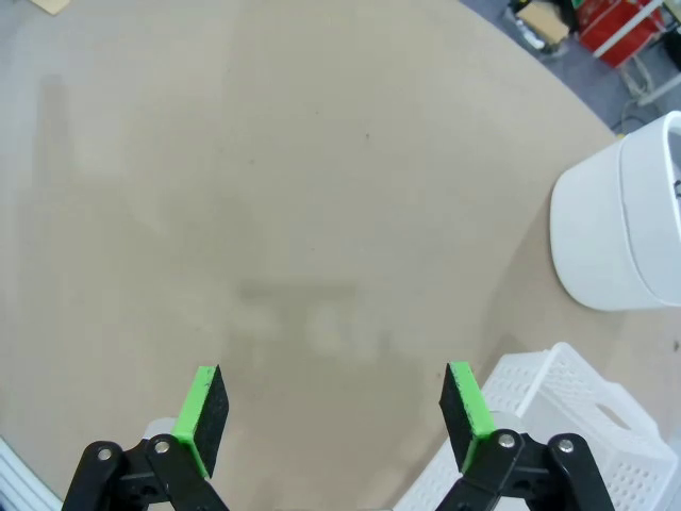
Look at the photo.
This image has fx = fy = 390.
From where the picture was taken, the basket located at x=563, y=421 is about 27.3 centimeters away.
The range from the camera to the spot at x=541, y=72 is 32.2 centimeters.
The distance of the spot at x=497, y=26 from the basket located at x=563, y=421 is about 178.6 centimeters.
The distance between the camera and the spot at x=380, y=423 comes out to 25.9 centimeters.
